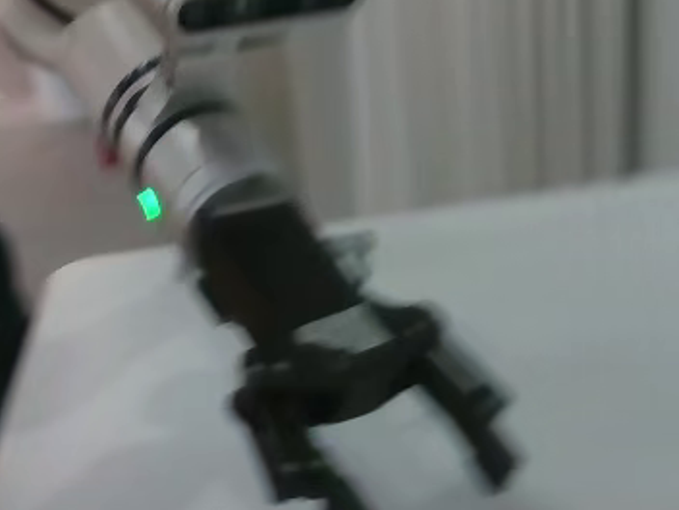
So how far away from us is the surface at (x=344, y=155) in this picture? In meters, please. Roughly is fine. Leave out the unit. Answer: 2.15
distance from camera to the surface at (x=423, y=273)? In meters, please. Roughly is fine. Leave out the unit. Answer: 0.72
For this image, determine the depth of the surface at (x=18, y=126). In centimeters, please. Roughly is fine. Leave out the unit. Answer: 384
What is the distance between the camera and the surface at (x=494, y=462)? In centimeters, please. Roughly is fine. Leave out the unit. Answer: 44
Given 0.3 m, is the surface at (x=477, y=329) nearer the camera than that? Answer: no
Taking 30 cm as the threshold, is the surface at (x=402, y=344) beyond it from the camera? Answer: yes
